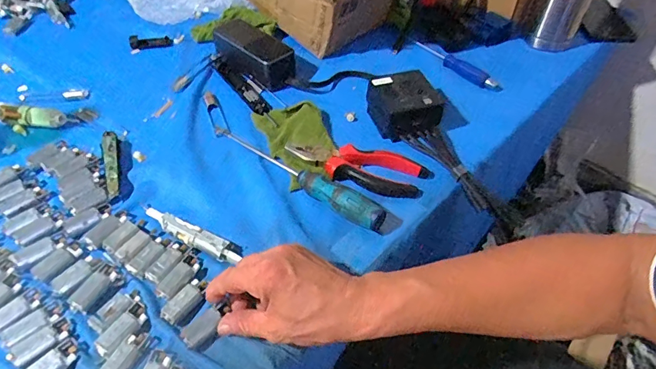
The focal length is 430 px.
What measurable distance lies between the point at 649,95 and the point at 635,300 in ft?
2.277

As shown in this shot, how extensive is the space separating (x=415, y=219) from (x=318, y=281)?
163mm

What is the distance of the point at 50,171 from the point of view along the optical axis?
485mm

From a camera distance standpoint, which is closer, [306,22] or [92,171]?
[92,171]

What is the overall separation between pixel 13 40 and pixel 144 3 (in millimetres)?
211

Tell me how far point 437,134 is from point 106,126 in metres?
0.418

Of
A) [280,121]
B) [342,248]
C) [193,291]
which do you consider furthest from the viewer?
[280,121]

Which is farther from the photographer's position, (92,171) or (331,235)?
(92,171)

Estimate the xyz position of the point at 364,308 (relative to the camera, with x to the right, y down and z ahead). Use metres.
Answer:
(0.028, 0.096, 0.331)

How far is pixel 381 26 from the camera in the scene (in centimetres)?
68.1

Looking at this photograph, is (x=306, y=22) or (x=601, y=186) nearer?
(x=306, y=22)

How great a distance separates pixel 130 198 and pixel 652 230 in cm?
100.9

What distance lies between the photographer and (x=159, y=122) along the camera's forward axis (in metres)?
0.562

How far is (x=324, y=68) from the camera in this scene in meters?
0.649

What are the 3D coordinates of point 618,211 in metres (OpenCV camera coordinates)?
(0.633, 0.059, 0.937)

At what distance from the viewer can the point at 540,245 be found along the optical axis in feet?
1.159

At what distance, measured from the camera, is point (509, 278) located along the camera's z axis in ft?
1.108

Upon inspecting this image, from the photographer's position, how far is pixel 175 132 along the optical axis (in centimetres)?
55.1

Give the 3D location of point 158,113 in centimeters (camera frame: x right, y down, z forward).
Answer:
(-22.6, -9.4, 57.4)

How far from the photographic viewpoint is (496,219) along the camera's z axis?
0.474m

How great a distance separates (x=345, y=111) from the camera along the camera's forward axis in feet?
1.889

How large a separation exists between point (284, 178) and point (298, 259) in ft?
0.524

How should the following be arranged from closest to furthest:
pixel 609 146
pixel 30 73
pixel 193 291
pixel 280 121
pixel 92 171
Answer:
pixel 193 291 → pixel 92 171 → pixel 280 121 → pixel 30 73 → pixel 609 146
